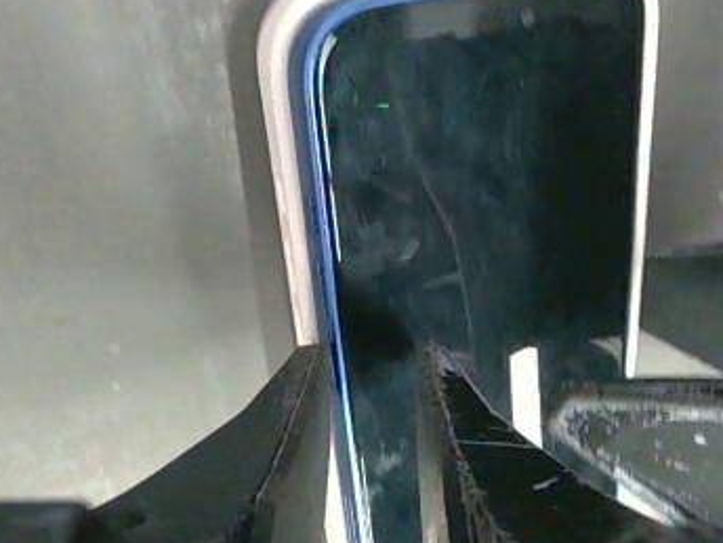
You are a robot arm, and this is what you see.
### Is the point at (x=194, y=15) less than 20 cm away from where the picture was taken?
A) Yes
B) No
A

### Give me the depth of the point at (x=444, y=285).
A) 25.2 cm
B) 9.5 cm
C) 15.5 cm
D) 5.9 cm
C

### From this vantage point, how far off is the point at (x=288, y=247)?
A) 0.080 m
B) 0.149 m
B

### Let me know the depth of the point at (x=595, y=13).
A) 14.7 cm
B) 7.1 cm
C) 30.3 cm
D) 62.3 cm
A

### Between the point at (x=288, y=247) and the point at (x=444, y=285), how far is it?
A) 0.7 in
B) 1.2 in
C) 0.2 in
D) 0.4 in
B

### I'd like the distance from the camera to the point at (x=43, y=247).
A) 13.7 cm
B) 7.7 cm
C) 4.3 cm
A

